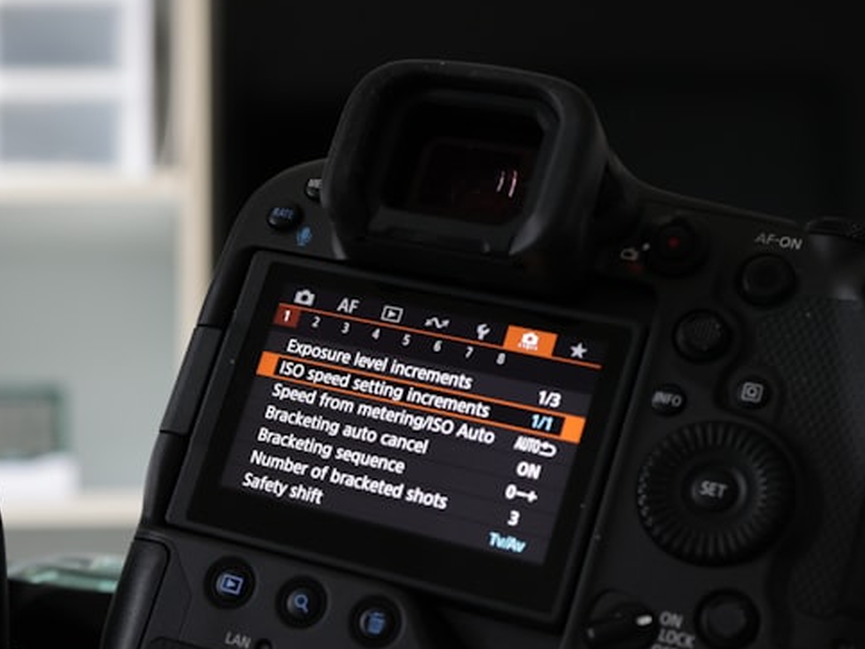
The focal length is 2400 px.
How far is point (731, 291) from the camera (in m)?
0.438
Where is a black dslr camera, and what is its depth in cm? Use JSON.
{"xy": [539, 513], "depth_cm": 43.8}
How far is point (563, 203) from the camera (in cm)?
43.4
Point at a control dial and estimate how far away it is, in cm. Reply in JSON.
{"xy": [715, 493], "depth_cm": 42.2}
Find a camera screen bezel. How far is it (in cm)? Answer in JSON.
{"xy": [371, 535], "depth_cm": 44.7}
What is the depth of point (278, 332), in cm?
46.6
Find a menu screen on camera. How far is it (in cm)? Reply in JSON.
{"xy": [411, 420], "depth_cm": 45.1}
